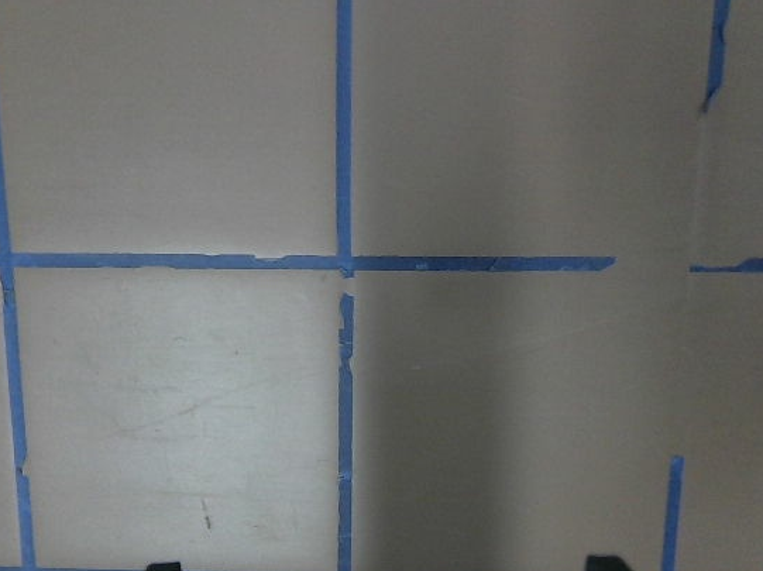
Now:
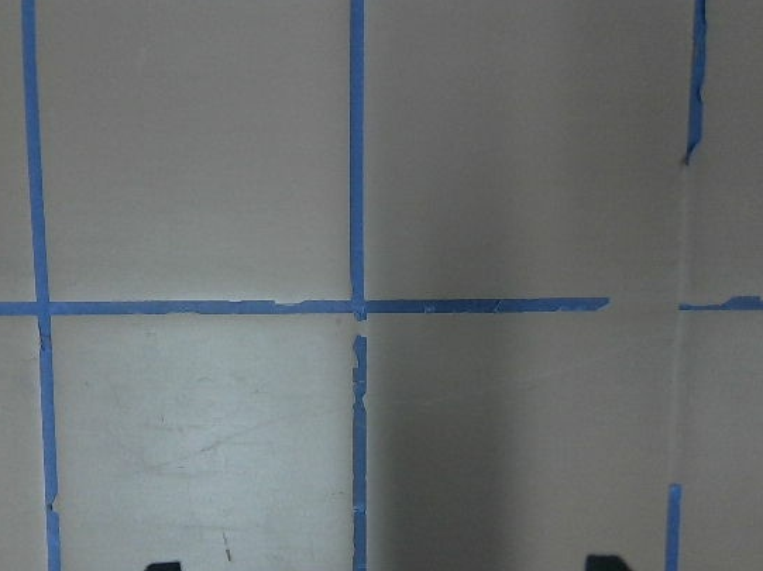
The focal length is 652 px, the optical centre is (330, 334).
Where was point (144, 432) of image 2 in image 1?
[117, 393]
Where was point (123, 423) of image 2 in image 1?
[94, 384]
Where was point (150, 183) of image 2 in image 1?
[119, 124]
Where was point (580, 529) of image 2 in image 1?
[576, 500]
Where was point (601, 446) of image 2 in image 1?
[601, 414]
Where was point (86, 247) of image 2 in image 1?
[51, 194]
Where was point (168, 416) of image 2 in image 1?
[142, 377]
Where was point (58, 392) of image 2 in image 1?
[24, 351]
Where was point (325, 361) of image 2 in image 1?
[309, 321]
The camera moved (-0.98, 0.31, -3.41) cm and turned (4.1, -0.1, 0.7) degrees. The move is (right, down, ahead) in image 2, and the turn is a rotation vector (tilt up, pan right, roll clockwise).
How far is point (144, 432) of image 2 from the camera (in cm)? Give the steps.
Match in image 1: (117, 393)
Lens distortion: small
Without the rotation = (117, 393) rotated by (-4.1, 0.1, -0.7) degrees = (117, 443)
Parallax in x = 117 - 144 = -27 px
Pixels from centre = 117 - 330 = -213 px
Depth = (focal length * move right - pixels from centre * move ahead) / parallax = (652 * (-0.98) - (-213) * (-3.41)) / (-27) = (-638.96 - 726.33) / (-27) = -1365.29 / (-27) = 50.6 cm
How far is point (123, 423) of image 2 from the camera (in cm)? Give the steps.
Match in image 1: (94, 384)
Lens distortion: small
Without the rotation = (94, 384) rotated by (-4.1, 0.1, -0.7) degrees = (94, 434)
Parallax in x = 94 - 123 = -29 px
Pixels from centre = 94 - 330 = -236 px
Depth = (focal length * move right - pixels from centre * move ahead) / parallax = (652 * (-0.98) - (-236) * (-3.41)) / (-29) = (-638.96 - 804.76) / (-29) = -1443.72 / (-29) = 49.8 cm
